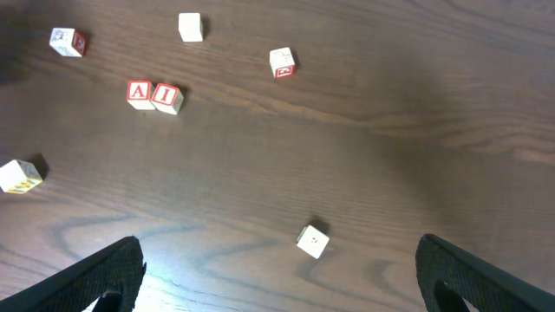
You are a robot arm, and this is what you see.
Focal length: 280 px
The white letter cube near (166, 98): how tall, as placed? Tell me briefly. I'd say 3 cm.
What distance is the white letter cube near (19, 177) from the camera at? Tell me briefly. I'd estimate 35 cm.
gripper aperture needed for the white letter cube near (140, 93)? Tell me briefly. Close to 3 cm.
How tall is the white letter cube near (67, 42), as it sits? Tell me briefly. It stands 3 cm high.
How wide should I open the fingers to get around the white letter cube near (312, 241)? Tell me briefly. Best guess: 3 cm.
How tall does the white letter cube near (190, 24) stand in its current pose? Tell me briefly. Its top is 3 cm up.
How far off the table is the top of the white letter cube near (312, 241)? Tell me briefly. It reaches 3 cm.
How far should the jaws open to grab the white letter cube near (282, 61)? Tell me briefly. My estimate is 3 cm.
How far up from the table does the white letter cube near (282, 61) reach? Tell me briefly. It's 3 cm tall.
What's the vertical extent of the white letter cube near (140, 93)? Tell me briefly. Its top is 3 cm up.
